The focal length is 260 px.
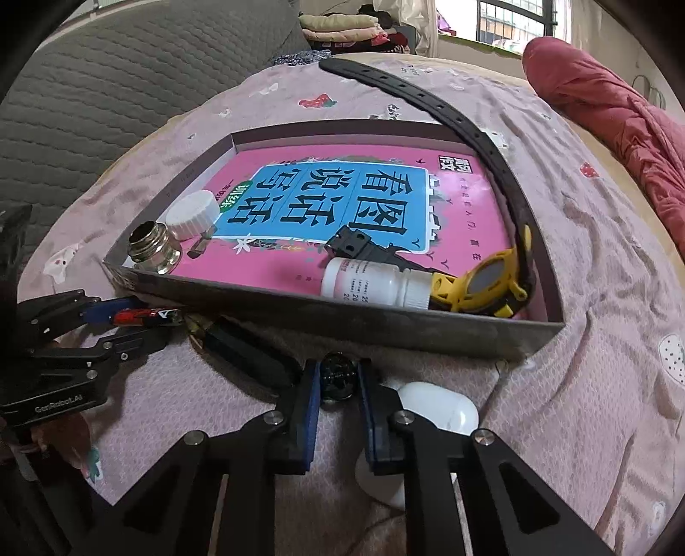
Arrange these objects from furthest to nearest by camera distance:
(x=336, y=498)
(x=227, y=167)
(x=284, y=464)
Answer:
(x=227, y=167) > (x=336, y=498) > (x=284, y=464)

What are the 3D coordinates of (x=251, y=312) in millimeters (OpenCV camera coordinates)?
(-46, 7, 131)

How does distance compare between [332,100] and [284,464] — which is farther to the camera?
[332,100]

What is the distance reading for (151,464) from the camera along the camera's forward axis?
0.097 meters

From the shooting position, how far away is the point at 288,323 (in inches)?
5.13

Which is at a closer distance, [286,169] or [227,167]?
[286,169]

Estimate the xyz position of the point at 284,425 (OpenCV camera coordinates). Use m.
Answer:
(-0.017, 0.040, 0.075)

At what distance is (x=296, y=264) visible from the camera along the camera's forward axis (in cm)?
15.5

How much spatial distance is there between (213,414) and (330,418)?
0.206 feet

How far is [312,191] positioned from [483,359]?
172mm

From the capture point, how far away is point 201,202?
18.7cm

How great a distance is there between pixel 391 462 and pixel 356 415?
0.178 ft

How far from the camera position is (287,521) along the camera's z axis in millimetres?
85

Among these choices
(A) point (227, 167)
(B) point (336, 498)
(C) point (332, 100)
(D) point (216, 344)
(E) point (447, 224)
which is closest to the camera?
(B) point (336, 498)

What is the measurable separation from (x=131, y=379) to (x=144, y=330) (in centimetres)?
3.8

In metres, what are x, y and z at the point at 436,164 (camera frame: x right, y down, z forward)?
(0.091, -0.128, 0.214)

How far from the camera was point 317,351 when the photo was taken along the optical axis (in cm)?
13.3

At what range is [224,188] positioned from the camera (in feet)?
0.753

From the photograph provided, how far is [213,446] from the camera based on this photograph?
0.065m

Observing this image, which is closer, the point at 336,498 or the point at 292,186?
the point at 336,498

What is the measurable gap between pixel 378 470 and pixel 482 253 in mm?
137

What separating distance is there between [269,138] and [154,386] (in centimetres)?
28.6

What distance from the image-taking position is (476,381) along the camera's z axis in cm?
10.7
